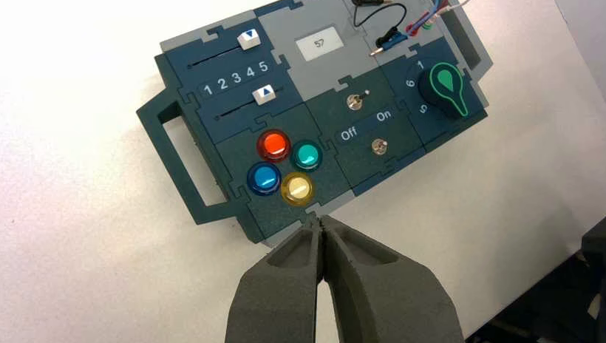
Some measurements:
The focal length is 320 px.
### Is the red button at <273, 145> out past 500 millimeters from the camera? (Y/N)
N

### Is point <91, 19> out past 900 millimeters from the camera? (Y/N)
N

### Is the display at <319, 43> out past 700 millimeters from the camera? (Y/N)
N

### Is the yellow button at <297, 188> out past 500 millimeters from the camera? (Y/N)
N

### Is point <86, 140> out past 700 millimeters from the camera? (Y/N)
N

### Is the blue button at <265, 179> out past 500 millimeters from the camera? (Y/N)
N

